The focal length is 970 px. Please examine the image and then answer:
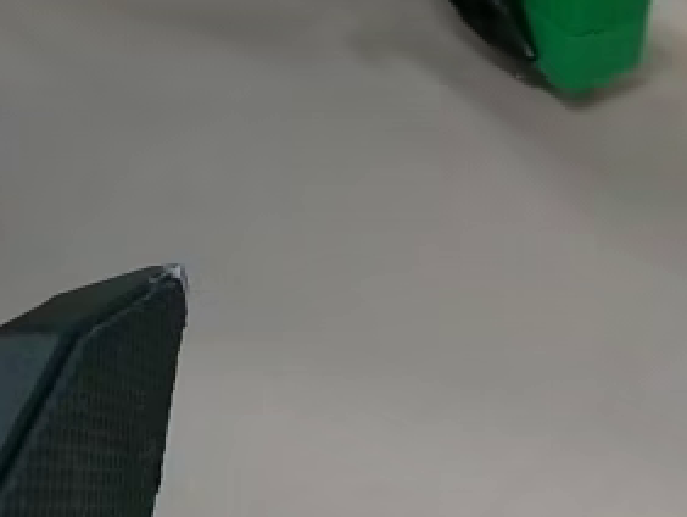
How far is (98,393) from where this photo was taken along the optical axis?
8.0cm

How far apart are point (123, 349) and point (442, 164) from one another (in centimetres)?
20.8

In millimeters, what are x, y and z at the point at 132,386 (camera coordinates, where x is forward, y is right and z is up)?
(88, -19, -11)

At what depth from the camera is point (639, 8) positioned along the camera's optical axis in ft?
0.95

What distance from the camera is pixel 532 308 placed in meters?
0.25

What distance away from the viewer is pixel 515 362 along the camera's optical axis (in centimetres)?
23.8

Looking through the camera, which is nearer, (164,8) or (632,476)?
(632,476)

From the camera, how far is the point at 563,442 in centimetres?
22.3

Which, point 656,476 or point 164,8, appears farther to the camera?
point 164,8

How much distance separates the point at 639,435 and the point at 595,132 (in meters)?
0.11

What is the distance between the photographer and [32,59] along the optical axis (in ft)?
1.06

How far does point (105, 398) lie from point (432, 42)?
10.35 inches

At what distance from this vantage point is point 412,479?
217 millimetres

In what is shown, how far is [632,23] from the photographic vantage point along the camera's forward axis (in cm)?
29.4

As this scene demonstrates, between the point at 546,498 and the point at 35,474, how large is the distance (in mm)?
164

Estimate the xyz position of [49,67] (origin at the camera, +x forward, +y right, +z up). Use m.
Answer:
(0.320, -0.096, 0.063)

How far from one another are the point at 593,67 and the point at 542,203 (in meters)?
0.06

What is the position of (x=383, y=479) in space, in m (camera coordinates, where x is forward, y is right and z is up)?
(0.218, 0.009, -0.049)

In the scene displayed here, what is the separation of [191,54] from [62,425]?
263 millimetres

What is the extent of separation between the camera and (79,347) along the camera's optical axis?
0.08 meters
